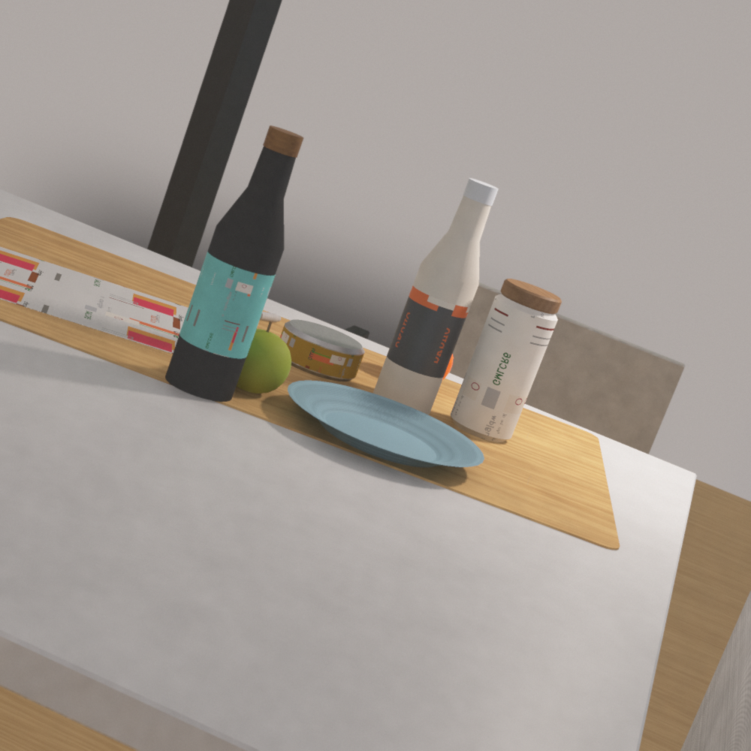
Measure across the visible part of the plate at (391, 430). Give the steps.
Actual size ~ 17.7 cm
Endpoints: (288, 390), (477, 464)
Size in the image = sqrt((477 - 288)**2 + (464 - 390)**2) = 203 px
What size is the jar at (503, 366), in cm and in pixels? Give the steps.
Actual size ~ 15.6 cm
Endpoints: (476, 435), (535, 286)
Size in the image = sqrt((535 - 476)**2 + (435 - 286)**2) = 160 px
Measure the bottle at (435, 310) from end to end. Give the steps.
Actual size ~ 22.6 cm
Endpoints: (401, 403), (483, 182)
Size in the image = sqrt((483 - 401)**2 + (403 - 182)**2) = 236 px
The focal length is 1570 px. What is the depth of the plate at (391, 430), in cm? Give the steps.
Depth = focal length * actual size / size in the image = 1570 * 17.7 / 203 = 136.9 cm
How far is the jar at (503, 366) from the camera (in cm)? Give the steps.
Depth = focal length * actual size / size in the image = 1570 * 15.6 / 160 = 153.1 cm
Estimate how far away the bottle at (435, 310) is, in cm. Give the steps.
Depth = focal length * actual size / size in the image = 1570 * 22.6 / 236 = 150.3 cm
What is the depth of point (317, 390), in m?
1.429
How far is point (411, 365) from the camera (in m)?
1.524
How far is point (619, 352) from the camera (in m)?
4.768
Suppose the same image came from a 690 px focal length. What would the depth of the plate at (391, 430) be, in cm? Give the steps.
Depth = focal length * actual size / size in the image = 690 * 17.7 / 203 = 60.2 cm
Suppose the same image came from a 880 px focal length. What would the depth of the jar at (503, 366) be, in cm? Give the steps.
Depth = focal length * actual size / size in the image = 880 * 15.6 / 160 = 85.8 cm
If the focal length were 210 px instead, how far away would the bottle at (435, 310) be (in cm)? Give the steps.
Depth = focal length * actual size / size in the image = 210 * 22.6 / 236 = 20.1 cm
